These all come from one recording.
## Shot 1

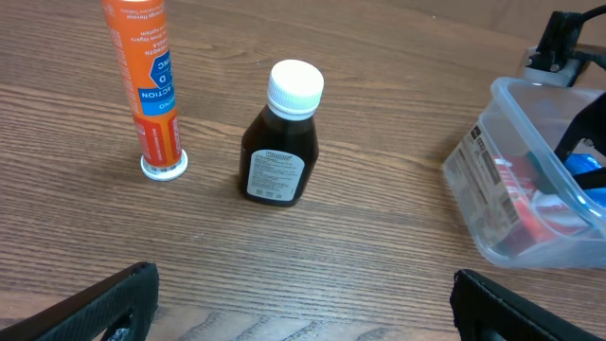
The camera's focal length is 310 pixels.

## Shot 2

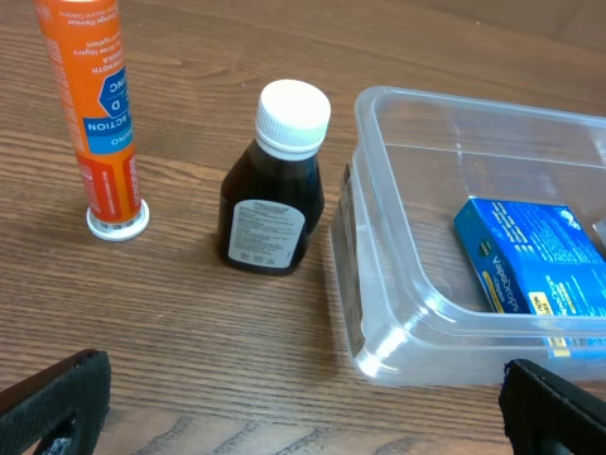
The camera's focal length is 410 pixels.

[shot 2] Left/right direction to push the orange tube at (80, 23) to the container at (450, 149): right.
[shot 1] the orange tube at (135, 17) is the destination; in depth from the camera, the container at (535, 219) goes closer
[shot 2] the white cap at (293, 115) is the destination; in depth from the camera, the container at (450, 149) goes closer
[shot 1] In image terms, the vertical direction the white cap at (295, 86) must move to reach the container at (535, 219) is down.
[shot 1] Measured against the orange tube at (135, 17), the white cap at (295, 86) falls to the right in the image.
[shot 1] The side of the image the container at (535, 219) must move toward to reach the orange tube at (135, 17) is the left.
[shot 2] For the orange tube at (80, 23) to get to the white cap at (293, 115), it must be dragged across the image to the right.
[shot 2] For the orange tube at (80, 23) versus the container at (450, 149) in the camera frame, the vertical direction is up.
